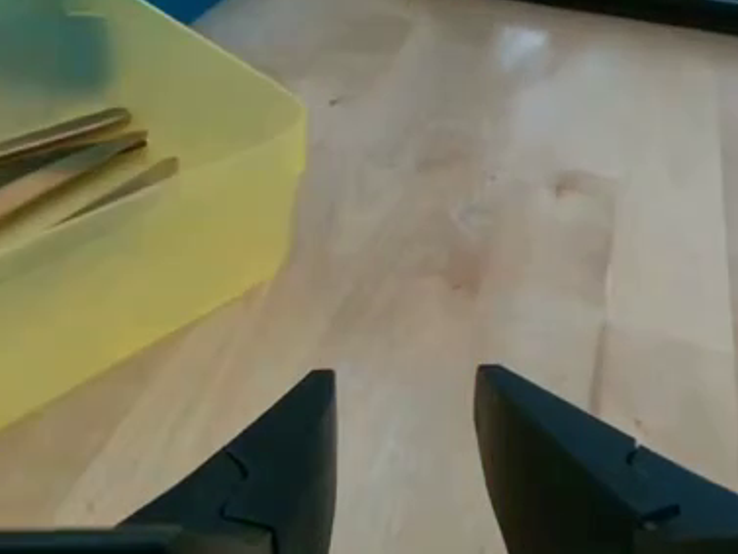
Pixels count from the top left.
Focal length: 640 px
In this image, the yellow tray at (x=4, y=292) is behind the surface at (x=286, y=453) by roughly 9 centimeters.
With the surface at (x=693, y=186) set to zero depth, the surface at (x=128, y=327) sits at -10 centimeters.
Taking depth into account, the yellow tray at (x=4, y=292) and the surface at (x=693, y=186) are 29 centimeters apart.
